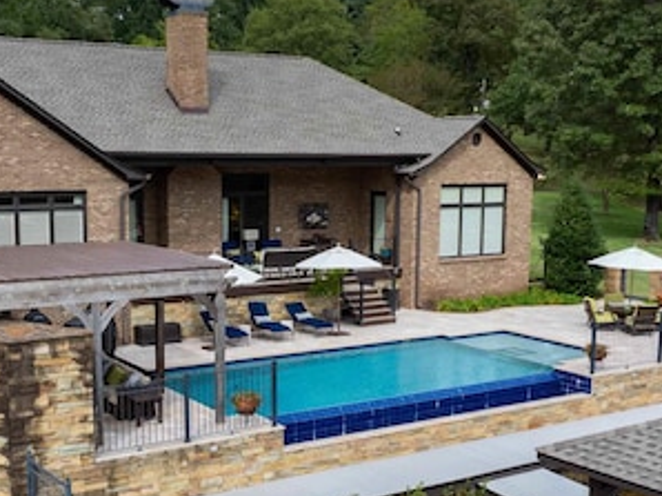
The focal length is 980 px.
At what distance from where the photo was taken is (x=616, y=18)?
36864 millimetres

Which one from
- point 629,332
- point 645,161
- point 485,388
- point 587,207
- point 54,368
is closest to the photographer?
point 54,368

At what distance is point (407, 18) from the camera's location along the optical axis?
61471 mm

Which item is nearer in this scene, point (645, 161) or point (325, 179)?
point (325, 179)

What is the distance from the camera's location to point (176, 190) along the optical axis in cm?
2364

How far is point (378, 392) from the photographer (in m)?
18.3

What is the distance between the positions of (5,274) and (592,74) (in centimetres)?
2760

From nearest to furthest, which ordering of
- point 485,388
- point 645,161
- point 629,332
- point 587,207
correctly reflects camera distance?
point 485,388
point 629,332
point 587,207
point 645,161

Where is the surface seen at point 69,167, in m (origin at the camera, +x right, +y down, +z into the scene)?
(-5.17, -1.58, 19.31)

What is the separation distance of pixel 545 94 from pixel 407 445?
82.7ft

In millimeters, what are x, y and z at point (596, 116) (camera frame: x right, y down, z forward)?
(10058, -4950, 38064)

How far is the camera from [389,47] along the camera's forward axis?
62448mm

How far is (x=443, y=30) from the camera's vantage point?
56890 mm

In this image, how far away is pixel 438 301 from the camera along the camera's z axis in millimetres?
25905

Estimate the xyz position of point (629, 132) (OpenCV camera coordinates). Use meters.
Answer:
(11.12, -4.28, 37.42)

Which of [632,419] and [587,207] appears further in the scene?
[587,207]

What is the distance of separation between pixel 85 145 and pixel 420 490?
9640mm

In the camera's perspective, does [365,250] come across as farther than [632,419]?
Yes

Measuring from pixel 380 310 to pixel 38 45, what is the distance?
442 inches

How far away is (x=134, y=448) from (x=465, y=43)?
46.1 m

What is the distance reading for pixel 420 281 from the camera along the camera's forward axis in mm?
25643

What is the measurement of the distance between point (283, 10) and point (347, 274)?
40.9 m

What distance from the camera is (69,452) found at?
495 inches
